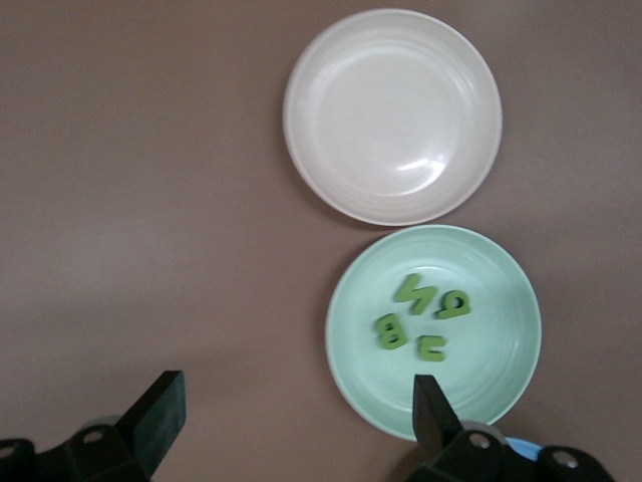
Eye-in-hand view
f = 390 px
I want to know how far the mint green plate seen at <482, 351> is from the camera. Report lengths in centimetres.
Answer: 37.2 cm, roughly.
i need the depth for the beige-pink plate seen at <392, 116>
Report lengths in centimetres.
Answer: The camera is 37.2 cm from the beige-pink plate seen at <392, 116>.
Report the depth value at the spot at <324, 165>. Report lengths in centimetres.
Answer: I'd estimate 36.3 cm.
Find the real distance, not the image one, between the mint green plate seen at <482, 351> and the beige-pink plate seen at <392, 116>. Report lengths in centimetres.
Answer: Best guess: 24.1 cm.
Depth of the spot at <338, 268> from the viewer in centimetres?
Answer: The spot at <338, 268> sits about 37.5 cm away.
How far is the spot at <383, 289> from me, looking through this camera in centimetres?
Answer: Roughly 37.0 cm from the viewpoint.
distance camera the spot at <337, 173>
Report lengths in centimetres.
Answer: It's about 36.5 cm away.
